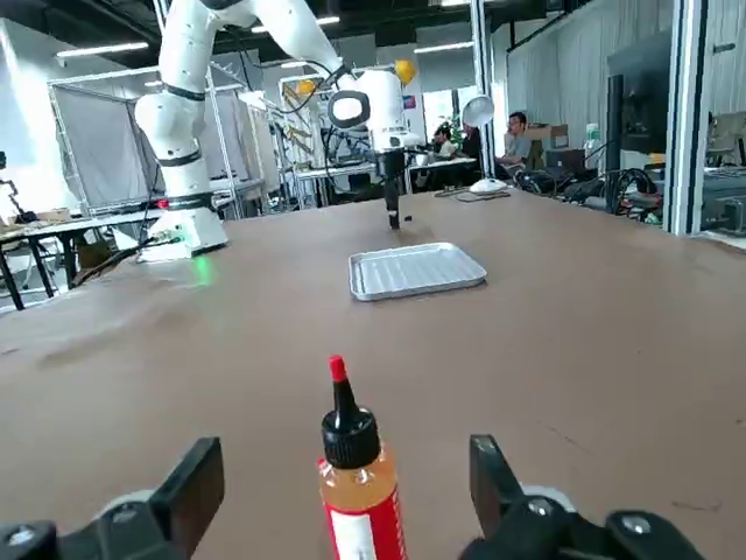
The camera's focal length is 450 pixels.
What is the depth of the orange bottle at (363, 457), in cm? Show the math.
True span ≈ 3.2 cm
Edges: (318, 464), (392, 454)
Span in pixels = √((392 - 318)² + (464 - 454)²) = 75 px
Depth = focal length · true span / span in pixels = 450 · 3.2 / 75 = 19.2 cm
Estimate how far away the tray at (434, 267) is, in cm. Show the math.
True span ≈ 20.2 cm
Edges: (350, 279), (476, 261)
Span in pixels = √((476 - 350)² + (279 - 261)²) = 127 px
Depth = focal length · true span / span in pixels = 450 · 20.2 / 127 = 71.6 cm
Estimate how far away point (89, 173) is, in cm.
352.6
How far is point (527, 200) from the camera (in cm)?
134.2
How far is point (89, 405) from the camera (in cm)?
44.1
